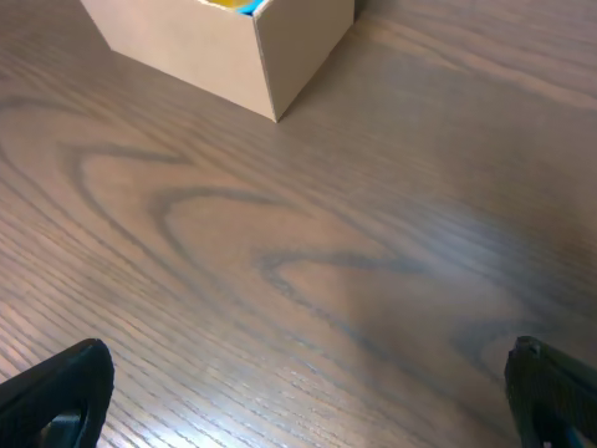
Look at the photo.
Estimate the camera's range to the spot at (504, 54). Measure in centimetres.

It's roughly 34 cm from the lens.

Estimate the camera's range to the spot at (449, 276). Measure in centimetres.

Roughly 27 cm.

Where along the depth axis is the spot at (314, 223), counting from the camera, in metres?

About 0.29 m from the camera.

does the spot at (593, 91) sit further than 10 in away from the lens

yes

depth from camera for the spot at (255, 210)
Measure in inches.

12 in.

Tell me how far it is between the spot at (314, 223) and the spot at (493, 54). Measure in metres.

About 0.22 m, straight-line.

